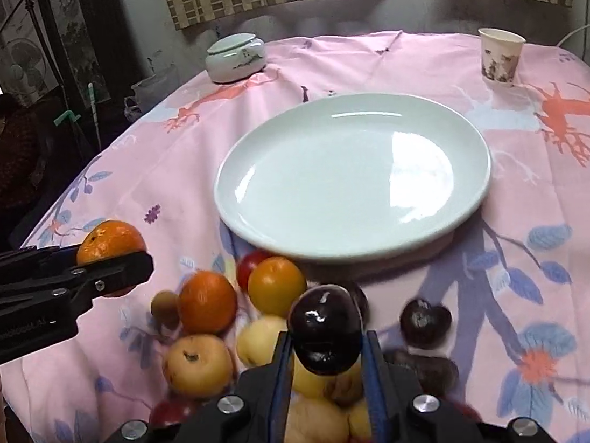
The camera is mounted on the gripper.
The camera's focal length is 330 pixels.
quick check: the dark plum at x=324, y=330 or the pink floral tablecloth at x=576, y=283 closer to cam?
The dark plum.
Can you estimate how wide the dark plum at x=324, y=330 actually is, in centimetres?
2.6 cm.
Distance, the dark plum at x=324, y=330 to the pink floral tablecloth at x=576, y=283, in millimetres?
204 mm.
